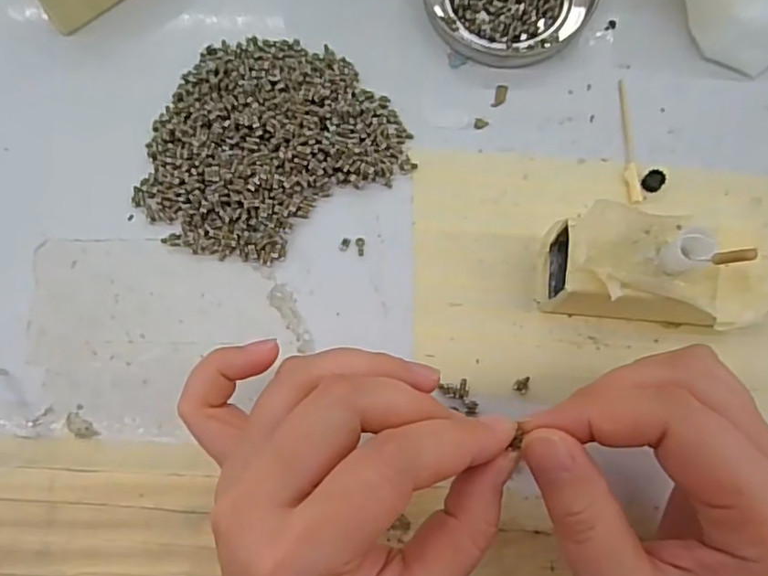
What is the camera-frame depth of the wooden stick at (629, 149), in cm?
25.9
